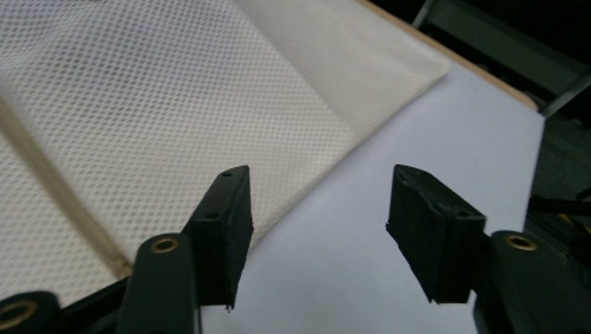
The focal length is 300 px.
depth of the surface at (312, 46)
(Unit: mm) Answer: Approximately 327 millimetres.
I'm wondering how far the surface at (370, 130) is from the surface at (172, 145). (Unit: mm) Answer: Approximately 166 millimetres.
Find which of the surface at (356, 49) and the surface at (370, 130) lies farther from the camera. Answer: The surface at (356, 49).
